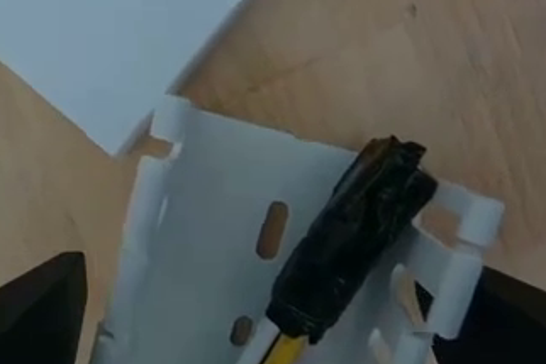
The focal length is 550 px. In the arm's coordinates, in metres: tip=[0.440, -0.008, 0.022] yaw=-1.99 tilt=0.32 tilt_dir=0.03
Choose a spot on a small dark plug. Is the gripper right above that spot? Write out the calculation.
Small dark plug: at (351, 237)
Spot straight below the gripper: (252, 266)
Gap right in the picture ≈ 0.019 m
Gap up in the picture ≈ 0.009 m
Picture right, in the arm's axes = (cos(yaw), sin(yaw)) = (cos(-1.99), sin(-1.99)) = (-0.407, -0.913)
Picture up, in the arm's axes = (-sin(yaw), cos(yaw)) = (0.913, -0.407)
Move = gap right × picture right + gap up × picture up = 0.019 × (-0.407, -0.913) + 0.009 × (0.913, -0.407) = (0.000, -0.021) m
Goal = tip + move = (0.440, -0.008) + (0.000, -0.021) = (0.440, -0.029) m
Distance to move = √(0.000² + (-0.021)²) = 0.021 m
Lined up (within 0.02 m)? 0.021 ≥ 0.02, so no
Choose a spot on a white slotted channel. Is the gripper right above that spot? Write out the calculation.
White slotted channel: at (195, 210)
Spot straight below the gripper: (252, 266)
Gap right in the picture ≈ -0.012 m
Gap up in the picture ≈ 0.013 m
Picture right, in the arm's axes = (cos(yaw), sin(yaw)) = (cos(-1.99), sin(-1.99)) = (-0.407, -0.913)
Picture up, in the arm's axes = (-sin(yaw), cos(yaw)) = (0.913, -0.407)
Move = gap right × picture right + gap up × picture up = -0.012 × (-0.407, -0.913) + 0.013 × (0.913, -0.407) = (0.017, 0.006) m
Goal = tip + move = (0.440, -0.008) + (0.017, 0.006) = (0.457, -0.002) m
Distance to move = √(0.017² + 0.006²) = 0.018 m
Lined up (within 0.02 m)? 0.018 < 0.02, so yes
